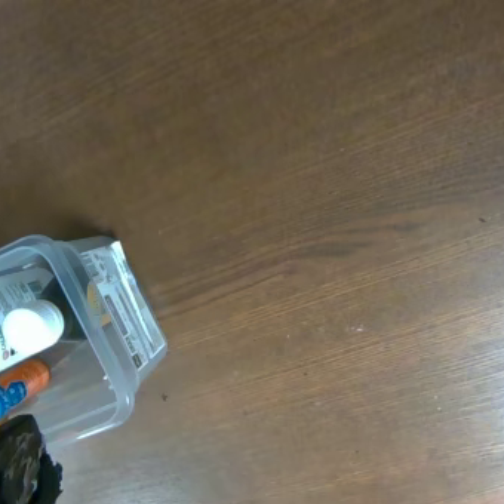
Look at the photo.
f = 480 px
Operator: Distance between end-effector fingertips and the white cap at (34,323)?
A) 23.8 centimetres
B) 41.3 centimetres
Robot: A
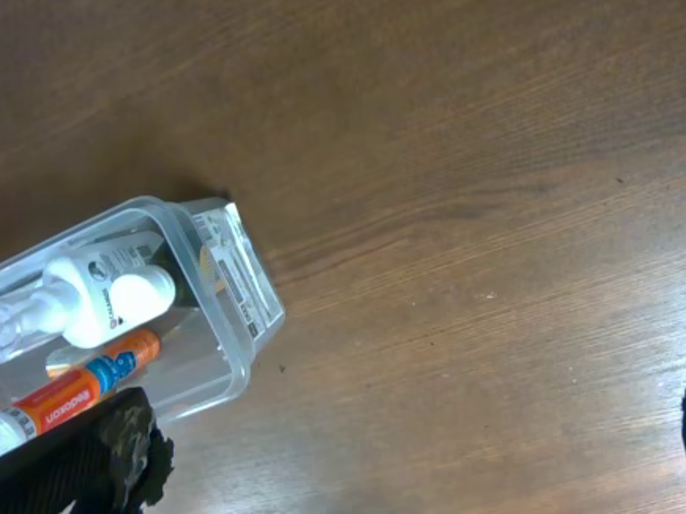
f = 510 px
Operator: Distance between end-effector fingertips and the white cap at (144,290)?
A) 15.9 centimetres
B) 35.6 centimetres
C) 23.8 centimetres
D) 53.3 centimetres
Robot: C
